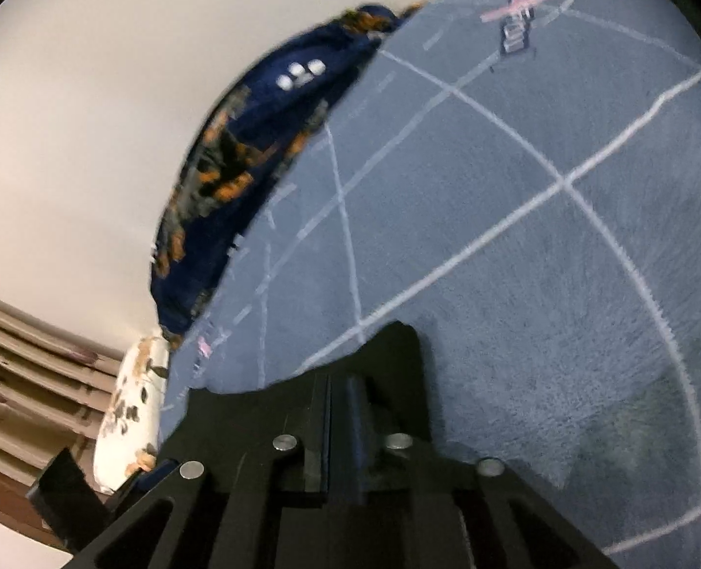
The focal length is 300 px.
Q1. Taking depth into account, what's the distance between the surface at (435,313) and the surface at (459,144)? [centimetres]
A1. Best guess: 9.9 cm.

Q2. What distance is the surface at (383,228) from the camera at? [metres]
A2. 0.181 m from the camera.

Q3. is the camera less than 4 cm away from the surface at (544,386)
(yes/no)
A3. No.

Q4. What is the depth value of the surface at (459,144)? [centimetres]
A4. 15.1 cm.

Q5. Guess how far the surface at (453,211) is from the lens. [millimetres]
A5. Its depth is about 140 mm.

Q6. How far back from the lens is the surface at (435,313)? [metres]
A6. Estimated at 0.128 m.

